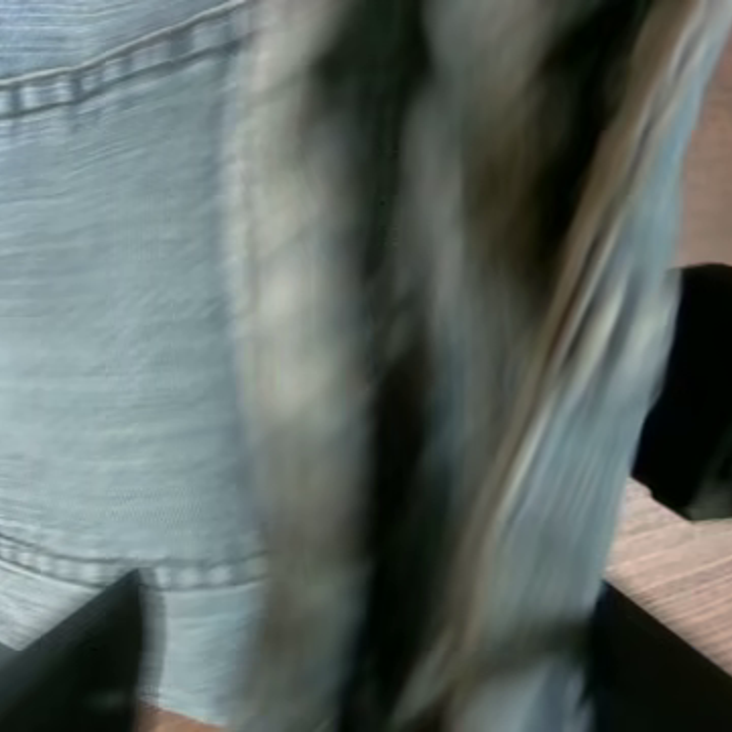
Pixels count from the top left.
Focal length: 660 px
[INFO] required lateral move for the stitched back pocket: left
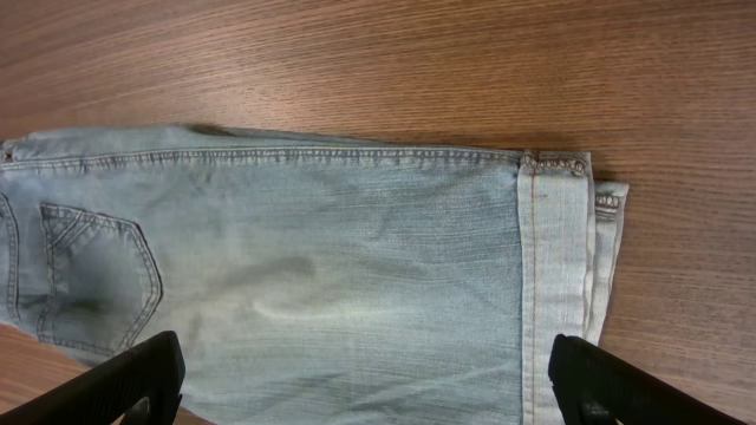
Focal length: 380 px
[INFO] required lateral move for the stitched back pocket: left
